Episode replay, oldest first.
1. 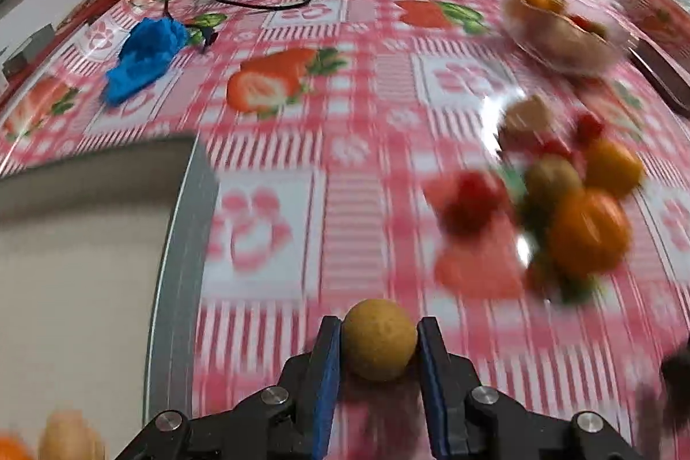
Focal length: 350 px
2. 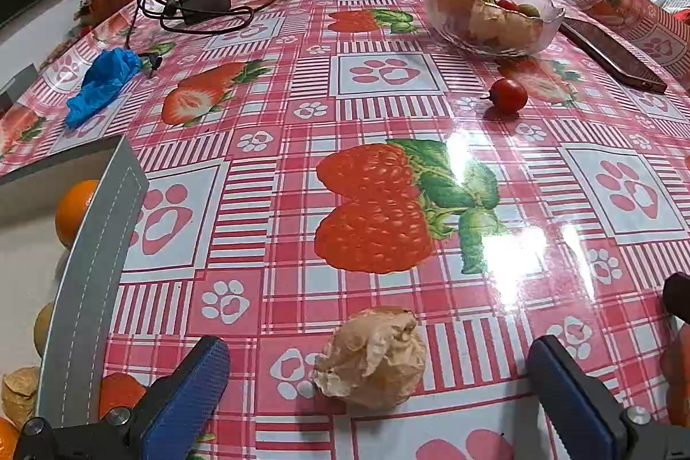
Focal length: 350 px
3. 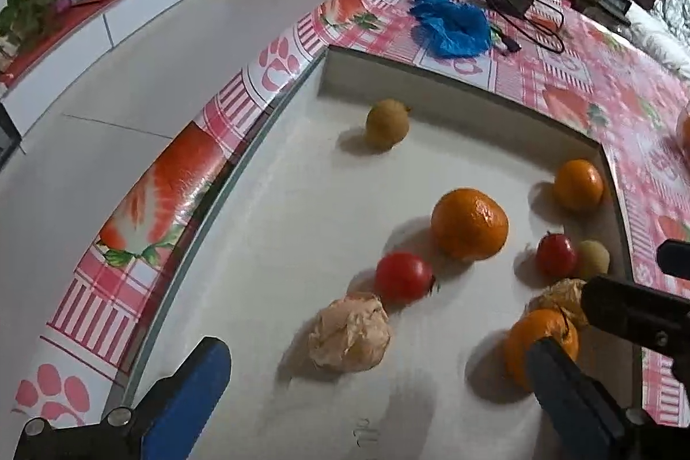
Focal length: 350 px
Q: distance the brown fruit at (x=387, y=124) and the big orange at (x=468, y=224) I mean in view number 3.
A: roughly 3.2 inches
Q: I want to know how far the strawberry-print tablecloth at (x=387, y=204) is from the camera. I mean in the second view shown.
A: About 5.9 inches from the camera.
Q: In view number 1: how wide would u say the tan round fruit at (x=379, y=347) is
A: 0.9 inches or so.
